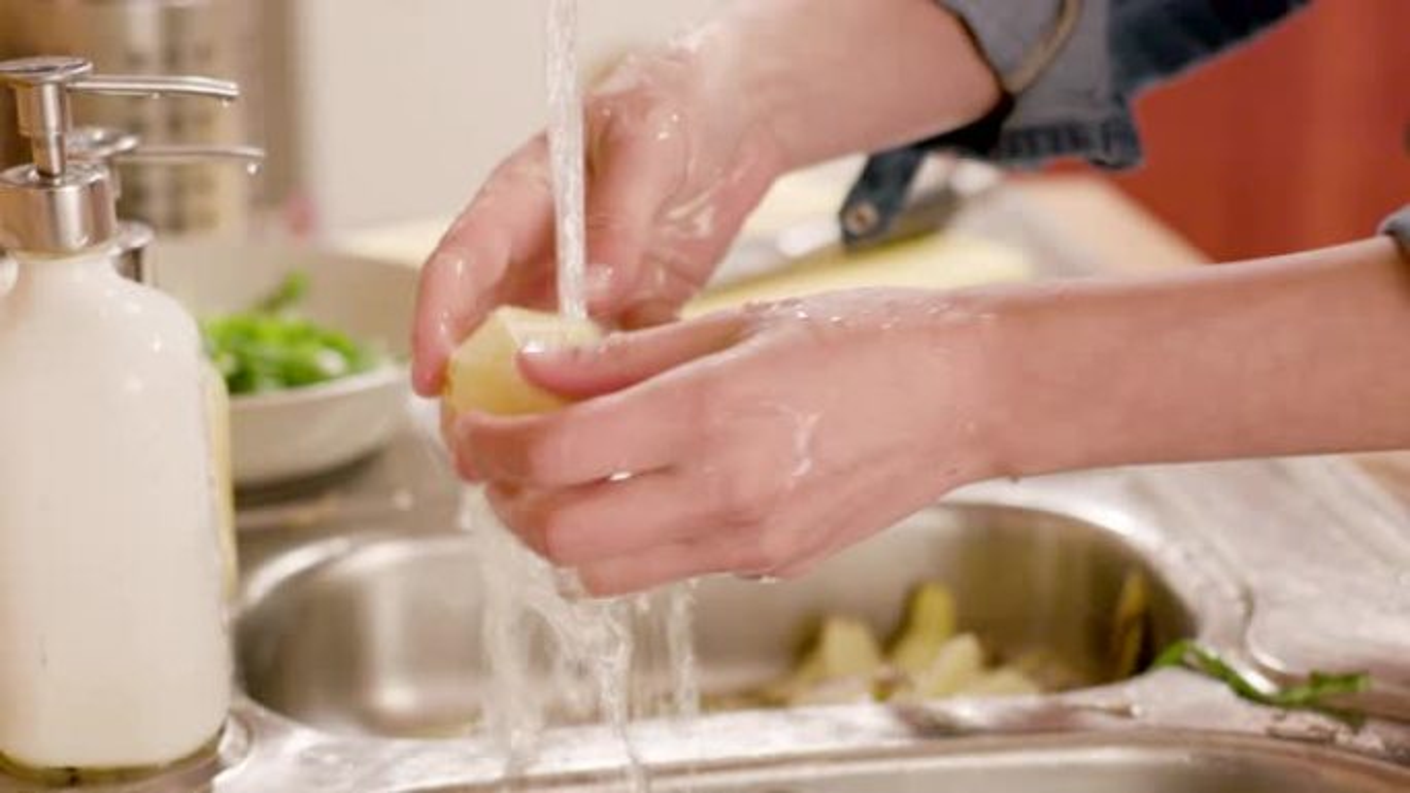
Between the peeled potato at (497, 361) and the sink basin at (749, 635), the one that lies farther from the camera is the sink basin.
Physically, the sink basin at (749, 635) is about 322 mm in length.
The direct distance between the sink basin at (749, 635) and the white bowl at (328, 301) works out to 243 mm.
